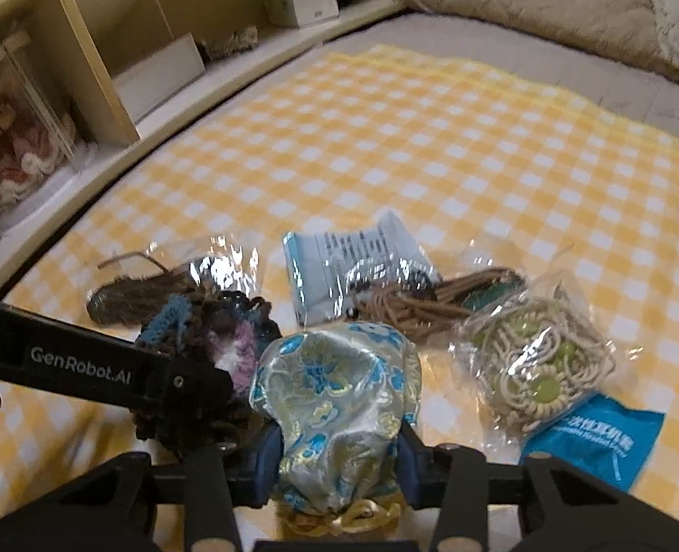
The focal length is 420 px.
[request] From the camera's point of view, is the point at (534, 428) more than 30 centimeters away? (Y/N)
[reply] N.
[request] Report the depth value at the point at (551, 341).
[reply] About 19.8 centimeters.
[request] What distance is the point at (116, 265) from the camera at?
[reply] About 32.7 centimeters.
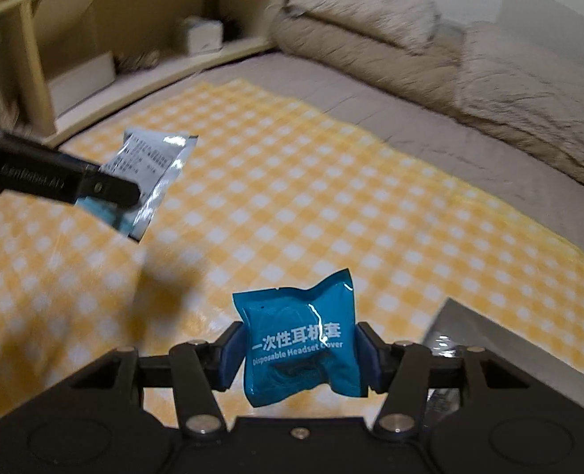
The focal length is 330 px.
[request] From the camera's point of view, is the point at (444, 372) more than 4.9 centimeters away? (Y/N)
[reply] Y.
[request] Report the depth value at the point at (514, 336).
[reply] About 23.7 centimeters.
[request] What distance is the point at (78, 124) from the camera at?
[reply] About 46.2 centimeters.
